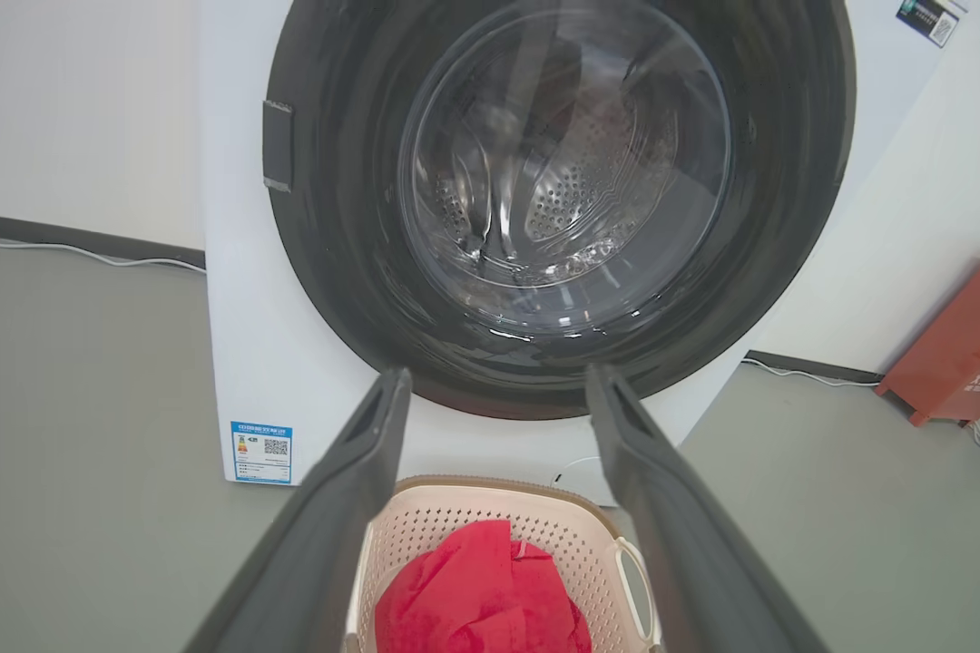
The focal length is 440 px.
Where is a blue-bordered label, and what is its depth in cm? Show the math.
Position in the image: (261, 443)
Edges: (233, 452), (290, 453)
Apparent size = sqrt((290 - 233)^2 + (453 - 452)^2) = 57 px
Actual size ≈ 6.6 cm
Depth = focal length * actual size / apparent size = 440 * 6.6 / 57 = 50.9 cm
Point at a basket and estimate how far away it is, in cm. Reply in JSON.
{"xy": [560, 522], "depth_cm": 52.4}
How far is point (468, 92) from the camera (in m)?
0.35
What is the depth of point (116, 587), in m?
0.44
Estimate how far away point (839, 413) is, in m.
1.12
